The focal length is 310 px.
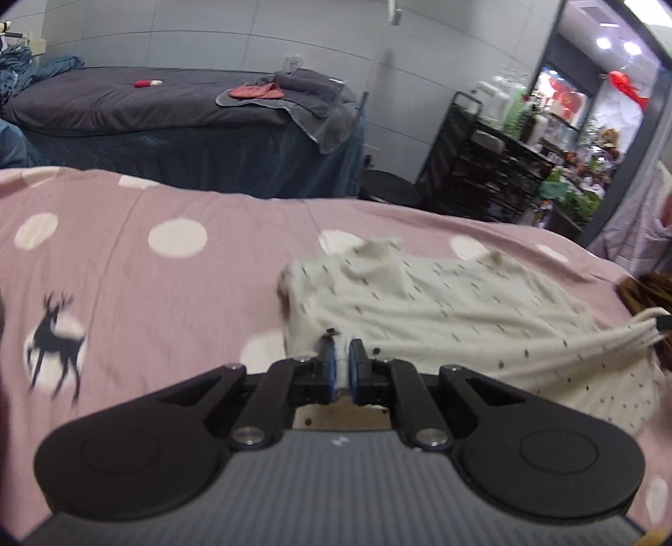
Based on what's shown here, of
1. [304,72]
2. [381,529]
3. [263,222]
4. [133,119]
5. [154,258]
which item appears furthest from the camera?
[304,72]

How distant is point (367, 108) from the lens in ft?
4.22

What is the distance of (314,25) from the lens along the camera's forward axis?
105.7 cm

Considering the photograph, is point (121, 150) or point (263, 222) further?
point (121, 150)

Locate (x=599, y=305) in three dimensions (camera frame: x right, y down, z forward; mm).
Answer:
(445, 62, 384)

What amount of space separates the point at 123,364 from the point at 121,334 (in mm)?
29

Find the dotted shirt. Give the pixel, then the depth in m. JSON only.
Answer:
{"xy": [441, 294], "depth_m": 0.343}

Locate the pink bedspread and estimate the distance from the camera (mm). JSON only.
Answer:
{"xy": [167, 294], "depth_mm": 259}

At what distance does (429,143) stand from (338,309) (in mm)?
1324

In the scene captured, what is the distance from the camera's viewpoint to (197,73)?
102.8 centimetres

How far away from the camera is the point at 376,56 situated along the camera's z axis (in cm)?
112.8

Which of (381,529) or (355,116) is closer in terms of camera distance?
(381,529)

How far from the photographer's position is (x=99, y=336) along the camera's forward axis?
7.89 inches

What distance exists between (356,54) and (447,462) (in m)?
1.47

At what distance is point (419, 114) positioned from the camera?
4.192ft

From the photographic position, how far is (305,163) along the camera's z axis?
80.1 cm

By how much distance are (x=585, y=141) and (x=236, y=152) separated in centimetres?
482.2

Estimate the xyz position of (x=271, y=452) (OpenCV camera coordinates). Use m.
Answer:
(-0.013, 0.037, 0.054)

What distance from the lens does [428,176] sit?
126.2 cm
